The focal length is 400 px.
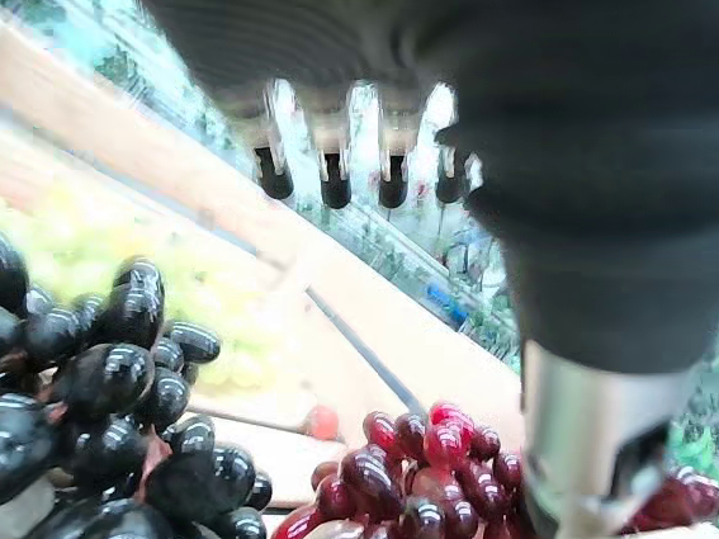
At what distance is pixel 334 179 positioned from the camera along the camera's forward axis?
177 millimetres

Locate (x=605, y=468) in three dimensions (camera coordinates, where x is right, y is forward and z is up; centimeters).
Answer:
(5.0, 7.6, -4.1)

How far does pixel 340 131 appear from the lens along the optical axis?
0.153 meters

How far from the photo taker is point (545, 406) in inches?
3.00

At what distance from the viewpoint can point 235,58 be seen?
8.6 centimetres

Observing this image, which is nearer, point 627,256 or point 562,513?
point 627,256

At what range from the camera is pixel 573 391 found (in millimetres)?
71

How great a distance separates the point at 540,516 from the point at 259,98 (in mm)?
135

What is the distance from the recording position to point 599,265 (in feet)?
0.190

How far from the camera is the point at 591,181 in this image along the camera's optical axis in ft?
0.177

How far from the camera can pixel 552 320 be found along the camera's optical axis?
0.221 feet

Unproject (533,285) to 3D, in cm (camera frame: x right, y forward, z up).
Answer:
(3.0, 6.7, -0.3)

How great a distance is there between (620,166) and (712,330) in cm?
3.7

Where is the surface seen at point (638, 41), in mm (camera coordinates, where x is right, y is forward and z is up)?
(31, 44, 25)

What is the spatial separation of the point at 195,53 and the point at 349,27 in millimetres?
33

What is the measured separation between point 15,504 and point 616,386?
132mm

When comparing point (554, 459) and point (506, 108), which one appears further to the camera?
point (554, 459)

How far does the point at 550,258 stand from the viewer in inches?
2.44

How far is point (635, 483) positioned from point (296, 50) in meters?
0.113

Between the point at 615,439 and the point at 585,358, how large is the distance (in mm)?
20

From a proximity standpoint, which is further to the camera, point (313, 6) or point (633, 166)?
point (313, 6)
